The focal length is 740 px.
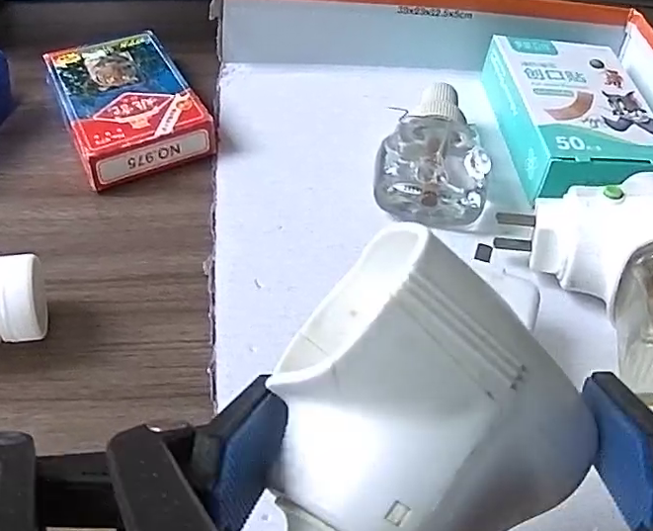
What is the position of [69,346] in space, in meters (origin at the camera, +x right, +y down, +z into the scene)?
(-0.092, 0.029, 0.250)

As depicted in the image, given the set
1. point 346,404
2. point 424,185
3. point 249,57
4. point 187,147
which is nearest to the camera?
point 346,404

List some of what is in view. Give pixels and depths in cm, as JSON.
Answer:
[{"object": "white plastic housing", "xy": [432, 368], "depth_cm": 11.2}, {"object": "red card box", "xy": [128, 110], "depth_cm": 31.3}]

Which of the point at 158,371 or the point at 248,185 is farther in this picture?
the point at 248,185

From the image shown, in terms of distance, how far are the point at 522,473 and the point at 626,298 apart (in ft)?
0.493

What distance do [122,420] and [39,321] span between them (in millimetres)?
43

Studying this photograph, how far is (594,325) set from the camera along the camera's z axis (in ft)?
0.890

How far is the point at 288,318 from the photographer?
0.871 ft

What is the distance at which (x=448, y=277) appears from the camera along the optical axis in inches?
4.50

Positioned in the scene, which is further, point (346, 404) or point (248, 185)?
point (248, 185)

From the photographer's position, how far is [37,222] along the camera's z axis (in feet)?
0.946

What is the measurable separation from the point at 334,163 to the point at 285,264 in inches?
2.51

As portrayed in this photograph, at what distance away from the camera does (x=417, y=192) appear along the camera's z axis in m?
0.289

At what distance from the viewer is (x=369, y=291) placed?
0.117m

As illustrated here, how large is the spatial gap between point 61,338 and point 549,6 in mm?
291

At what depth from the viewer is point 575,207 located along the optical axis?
261 mm

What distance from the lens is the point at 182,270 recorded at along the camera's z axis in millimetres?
278

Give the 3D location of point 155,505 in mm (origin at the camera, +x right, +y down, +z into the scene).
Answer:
(-21, 29, 84)
